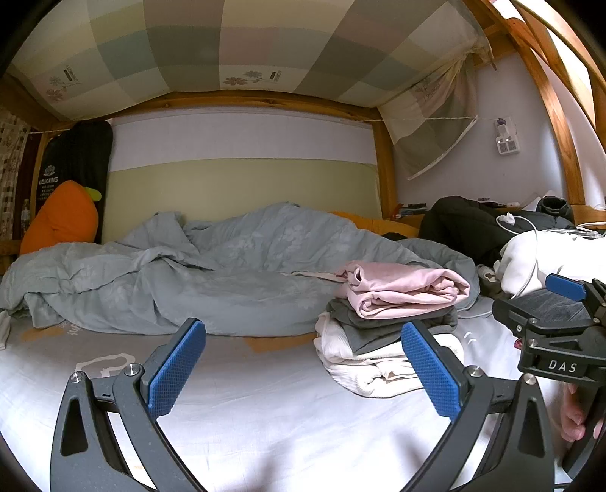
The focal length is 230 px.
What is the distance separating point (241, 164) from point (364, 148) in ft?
2.257

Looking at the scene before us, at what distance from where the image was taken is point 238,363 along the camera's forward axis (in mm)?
313

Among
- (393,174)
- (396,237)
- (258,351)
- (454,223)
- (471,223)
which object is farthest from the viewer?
(393,174)

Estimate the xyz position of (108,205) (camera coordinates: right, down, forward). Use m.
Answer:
(-0.891, -0.218, 0.777)

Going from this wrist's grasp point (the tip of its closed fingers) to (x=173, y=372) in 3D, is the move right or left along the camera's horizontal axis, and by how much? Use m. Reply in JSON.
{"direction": "left", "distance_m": 0.050}

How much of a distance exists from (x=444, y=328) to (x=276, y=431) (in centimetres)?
22.8

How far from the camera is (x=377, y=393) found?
215 millimetres

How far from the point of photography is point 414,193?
1.052 m

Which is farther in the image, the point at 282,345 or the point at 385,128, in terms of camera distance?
the point at 385,128

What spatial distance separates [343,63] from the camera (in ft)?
2.110

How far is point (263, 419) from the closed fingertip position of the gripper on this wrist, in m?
0.159

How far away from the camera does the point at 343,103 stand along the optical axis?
106.1 cm

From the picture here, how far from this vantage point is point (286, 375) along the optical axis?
0.284 metres

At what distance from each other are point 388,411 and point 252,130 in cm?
114.5

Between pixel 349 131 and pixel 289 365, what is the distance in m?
1.218

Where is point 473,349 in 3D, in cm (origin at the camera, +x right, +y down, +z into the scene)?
(24.5, 13.8, 24.4)

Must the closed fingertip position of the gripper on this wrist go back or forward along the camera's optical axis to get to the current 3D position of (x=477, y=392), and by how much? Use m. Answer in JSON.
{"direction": "back", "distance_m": 0.081}

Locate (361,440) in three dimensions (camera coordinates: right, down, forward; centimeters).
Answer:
(5.4, 16.9, 15.5)

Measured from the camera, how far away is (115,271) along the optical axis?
0.468 m

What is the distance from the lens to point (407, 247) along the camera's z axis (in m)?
0.661

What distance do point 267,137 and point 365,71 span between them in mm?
554

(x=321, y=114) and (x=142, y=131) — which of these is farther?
(x=321, y=114)

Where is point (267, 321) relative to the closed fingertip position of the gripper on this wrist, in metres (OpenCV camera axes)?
(-0.062, 0.090, 0.281)

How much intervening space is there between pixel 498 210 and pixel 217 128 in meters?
1.210

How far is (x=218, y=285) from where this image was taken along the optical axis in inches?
18.36

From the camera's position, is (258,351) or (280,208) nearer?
(258,351)

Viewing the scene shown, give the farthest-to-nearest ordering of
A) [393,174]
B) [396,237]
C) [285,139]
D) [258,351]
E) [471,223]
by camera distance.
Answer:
[393,174] → [285,139] → [396,237] → [471,223] → [258,351]
